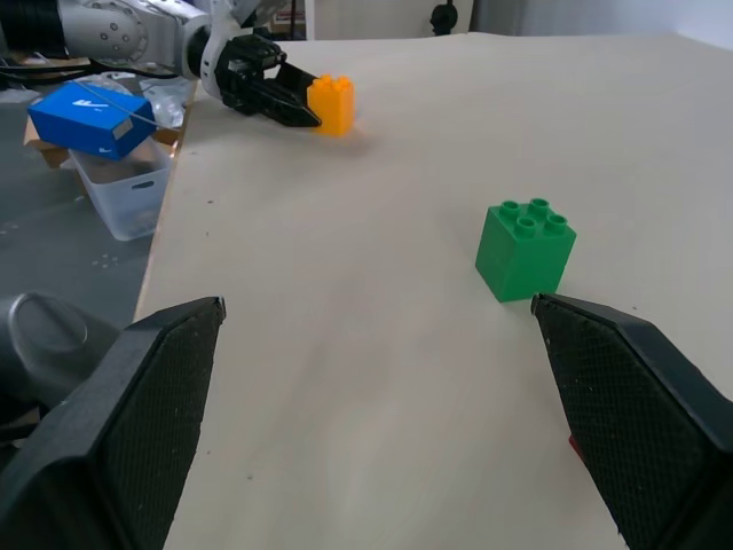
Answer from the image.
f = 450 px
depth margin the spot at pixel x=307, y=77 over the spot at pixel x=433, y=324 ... 7 in
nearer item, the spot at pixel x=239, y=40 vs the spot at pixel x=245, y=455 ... the spot at pixel x=245, y=455
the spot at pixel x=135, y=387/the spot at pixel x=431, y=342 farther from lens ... the spot at pixel x=431, y=342
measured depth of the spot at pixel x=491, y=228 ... 9 in
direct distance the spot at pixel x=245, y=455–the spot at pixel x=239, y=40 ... 13 in
